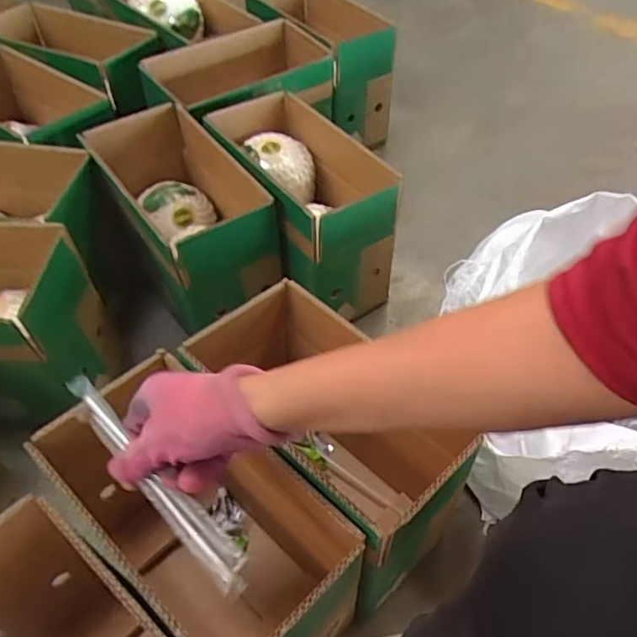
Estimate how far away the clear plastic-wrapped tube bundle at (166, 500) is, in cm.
40.5
